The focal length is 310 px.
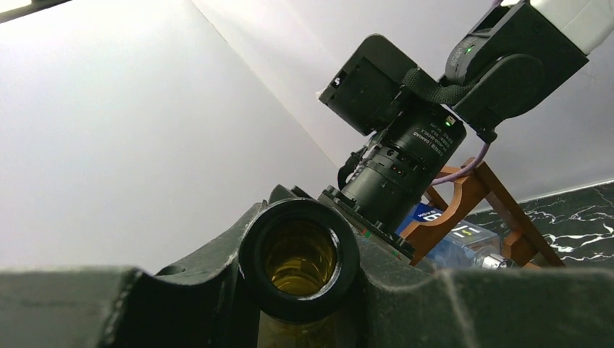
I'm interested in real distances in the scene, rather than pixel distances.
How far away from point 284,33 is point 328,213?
767 millimetres

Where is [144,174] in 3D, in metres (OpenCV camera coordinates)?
(-0.336, -0.006, 0.668)

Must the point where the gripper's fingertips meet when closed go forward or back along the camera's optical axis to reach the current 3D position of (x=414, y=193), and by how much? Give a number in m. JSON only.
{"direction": "forward", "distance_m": 0.099}

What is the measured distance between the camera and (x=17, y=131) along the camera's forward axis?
577 mm

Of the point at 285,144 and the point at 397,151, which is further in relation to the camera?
the point at 285,144

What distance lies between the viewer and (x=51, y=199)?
1.878 feet

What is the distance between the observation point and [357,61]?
0.243 m

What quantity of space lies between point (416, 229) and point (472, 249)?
0.095 meters

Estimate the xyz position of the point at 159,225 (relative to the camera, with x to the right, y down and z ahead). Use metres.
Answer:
(-0.297, 0.102, 0.654)

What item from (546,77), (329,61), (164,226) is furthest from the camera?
(329,61)

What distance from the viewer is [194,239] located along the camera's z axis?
0.683 m

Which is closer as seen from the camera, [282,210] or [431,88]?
[282,210]

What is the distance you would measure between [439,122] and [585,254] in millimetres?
430

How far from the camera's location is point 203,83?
80.1 cm

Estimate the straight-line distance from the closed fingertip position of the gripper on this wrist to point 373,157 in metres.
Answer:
0.129

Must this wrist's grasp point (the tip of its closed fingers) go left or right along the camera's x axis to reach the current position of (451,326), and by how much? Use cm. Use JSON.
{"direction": "right", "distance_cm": 2.0}

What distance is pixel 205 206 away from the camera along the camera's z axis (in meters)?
0.716

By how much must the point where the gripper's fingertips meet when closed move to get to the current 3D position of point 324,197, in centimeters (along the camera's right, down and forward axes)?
(1.9, -0.2, 8.5)

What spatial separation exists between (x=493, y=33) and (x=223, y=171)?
64.7 cm

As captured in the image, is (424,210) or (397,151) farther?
(424,210)

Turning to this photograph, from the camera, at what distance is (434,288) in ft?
0.134

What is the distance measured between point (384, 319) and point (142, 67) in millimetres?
831

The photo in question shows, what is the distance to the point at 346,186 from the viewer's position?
0.264 meters

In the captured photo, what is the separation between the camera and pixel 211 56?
83.6 centimetres

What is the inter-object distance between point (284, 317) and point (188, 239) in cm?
65.5

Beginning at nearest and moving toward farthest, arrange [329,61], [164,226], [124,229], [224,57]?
[124,229], [164,226], [329,61], [224,57]

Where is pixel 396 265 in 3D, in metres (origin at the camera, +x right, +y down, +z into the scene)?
(0.024, 0.023, 0.079)
